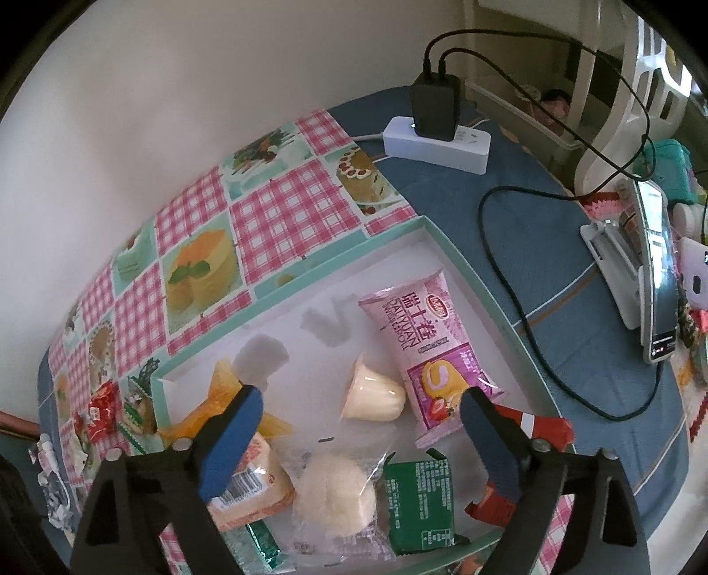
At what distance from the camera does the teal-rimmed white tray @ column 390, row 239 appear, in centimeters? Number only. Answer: 20.7
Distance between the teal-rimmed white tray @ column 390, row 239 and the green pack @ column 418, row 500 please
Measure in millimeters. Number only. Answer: 187
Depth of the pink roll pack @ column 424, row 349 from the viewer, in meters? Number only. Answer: 0.157
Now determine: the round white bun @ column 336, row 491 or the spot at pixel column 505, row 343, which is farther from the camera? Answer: spot at pixel column 505, row 343
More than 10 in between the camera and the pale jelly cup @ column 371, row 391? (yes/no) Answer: no
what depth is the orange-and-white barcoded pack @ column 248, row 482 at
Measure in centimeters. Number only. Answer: 14.5
